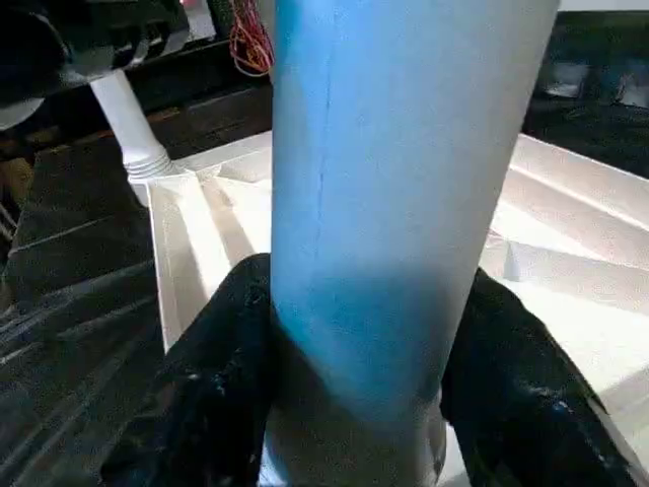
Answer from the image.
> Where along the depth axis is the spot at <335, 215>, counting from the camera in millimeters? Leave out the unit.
64
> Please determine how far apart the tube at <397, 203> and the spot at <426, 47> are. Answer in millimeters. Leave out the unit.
22
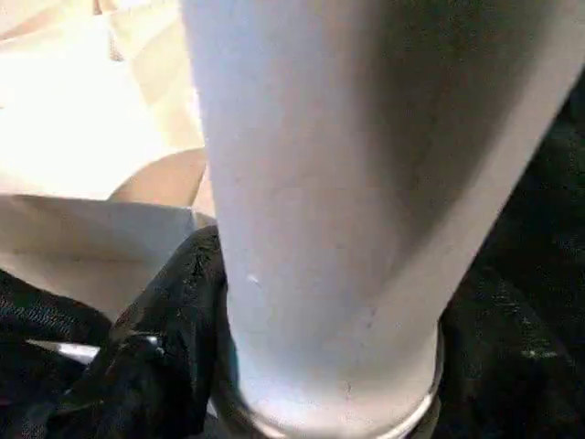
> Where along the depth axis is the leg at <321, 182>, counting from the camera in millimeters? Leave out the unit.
45
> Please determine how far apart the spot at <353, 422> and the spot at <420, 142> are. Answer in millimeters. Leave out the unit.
62
